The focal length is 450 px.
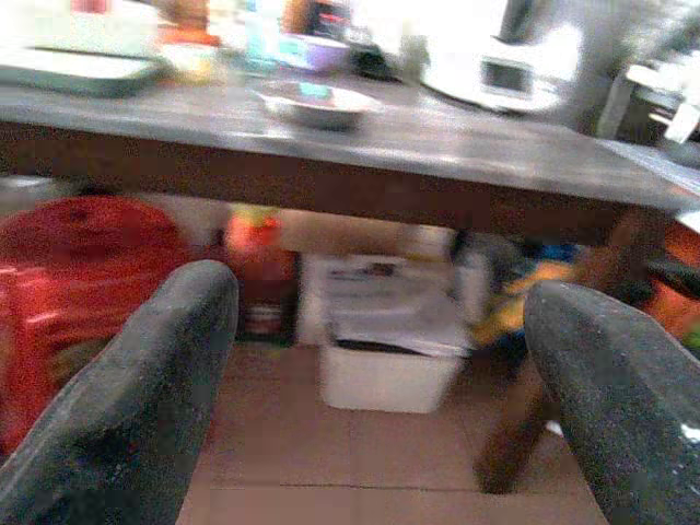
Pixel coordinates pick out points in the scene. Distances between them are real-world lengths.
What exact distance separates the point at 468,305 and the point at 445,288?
8.0 centimetres

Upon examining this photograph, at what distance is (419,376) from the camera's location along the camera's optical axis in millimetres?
990

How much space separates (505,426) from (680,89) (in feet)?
2.448

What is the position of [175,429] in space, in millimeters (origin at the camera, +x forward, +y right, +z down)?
(68, -28, 26)

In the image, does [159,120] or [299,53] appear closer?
[159,120]

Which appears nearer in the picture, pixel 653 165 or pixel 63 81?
pixel 63 81

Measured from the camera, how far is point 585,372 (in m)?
0.078

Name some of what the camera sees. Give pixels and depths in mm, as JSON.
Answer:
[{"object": "white box", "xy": [388, 368], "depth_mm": 970}]

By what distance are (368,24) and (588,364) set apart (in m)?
1.056

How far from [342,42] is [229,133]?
655 mm

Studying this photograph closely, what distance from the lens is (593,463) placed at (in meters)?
0.075

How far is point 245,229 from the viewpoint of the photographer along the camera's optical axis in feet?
3.606

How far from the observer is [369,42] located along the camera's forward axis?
99.3 cm

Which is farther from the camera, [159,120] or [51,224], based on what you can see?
[51,224]

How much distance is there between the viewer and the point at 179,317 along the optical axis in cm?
7.3

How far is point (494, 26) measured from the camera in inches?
33.30

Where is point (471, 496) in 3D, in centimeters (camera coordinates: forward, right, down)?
(92.3, 24.5, 49.3)

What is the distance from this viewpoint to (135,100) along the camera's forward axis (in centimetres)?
52.8
